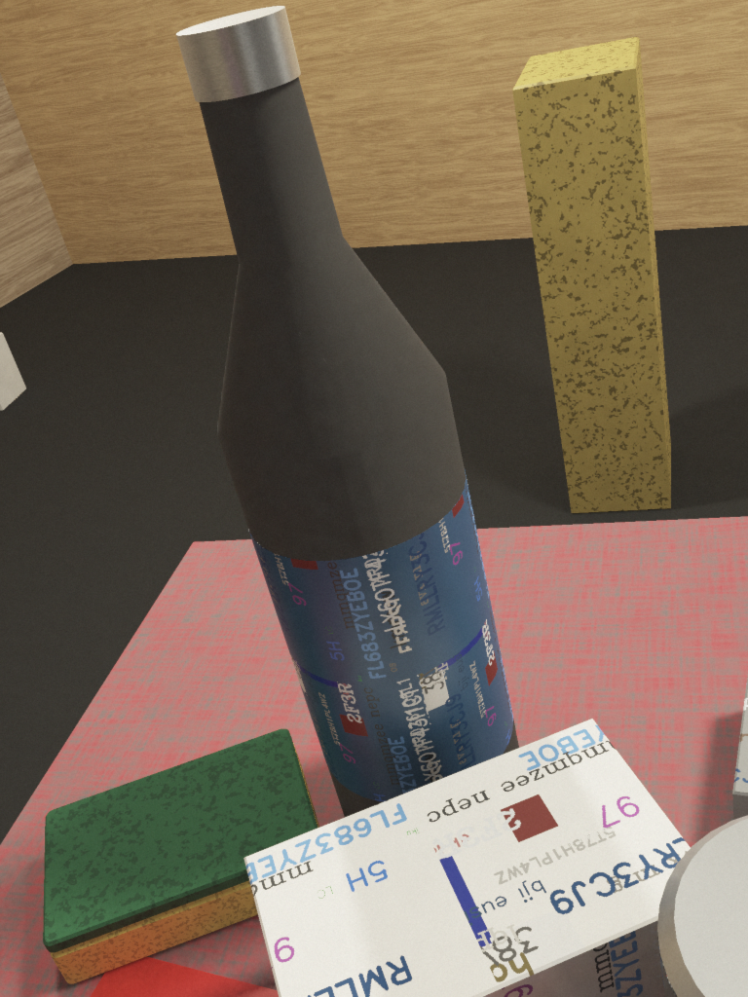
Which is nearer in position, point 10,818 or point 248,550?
point 248,550

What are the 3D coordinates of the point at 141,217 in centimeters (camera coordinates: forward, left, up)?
(421.1, 94.5, 114.3)

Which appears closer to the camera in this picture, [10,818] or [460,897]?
[460,897]

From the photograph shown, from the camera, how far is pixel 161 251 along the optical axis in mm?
4265

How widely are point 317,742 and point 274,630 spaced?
0.093m

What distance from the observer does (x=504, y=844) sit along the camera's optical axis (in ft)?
1.054

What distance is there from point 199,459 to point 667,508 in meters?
1.198

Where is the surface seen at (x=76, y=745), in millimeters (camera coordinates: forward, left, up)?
(506, 145, -121)

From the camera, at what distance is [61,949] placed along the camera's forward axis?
0.378 metres

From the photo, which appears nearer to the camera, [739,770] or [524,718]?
[739,770]

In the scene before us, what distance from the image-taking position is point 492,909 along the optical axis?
30.2 cm

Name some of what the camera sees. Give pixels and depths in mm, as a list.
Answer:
- sponge [167,854]: 399 mm

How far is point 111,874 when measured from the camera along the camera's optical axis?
15.62 inches

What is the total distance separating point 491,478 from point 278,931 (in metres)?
1.965

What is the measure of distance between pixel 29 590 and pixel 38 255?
250.0 cm

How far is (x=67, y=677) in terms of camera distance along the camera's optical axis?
1.967 meters

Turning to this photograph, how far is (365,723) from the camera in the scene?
0.359 metres

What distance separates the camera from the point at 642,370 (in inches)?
73.29
